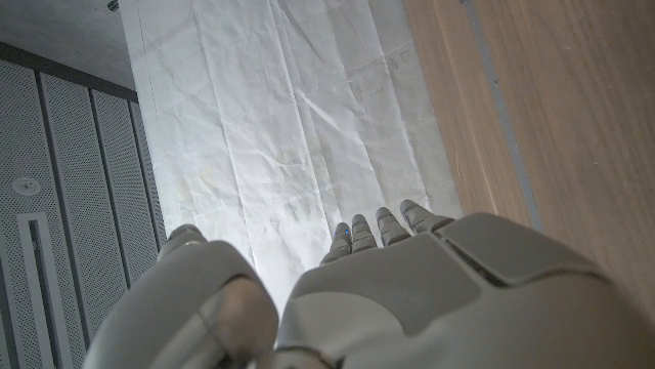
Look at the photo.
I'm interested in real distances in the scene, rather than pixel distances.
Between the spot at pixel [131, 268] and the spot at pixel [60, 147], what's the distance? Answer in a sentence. The spot at pixel [60, 147] lies at a distance from the spot at pixel [131, 268] of about 629 mm.
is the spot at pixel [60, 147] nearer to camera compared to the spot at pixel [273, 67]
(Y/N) N
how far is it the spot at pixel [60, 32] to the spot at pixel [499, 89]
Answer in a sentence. The direct distance between the spot at pixel [60, 32] and the spot at pixel [499, 89] works out to 1671 mm.
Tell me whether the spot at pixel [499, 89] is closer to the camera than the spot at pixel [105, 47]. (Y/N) Y
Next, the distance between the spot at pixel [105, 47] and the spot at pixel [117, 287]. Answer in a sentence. The distance of the spot at pixel [105, 47] from the spot at pixel [117, 287] is about 1115 mm.
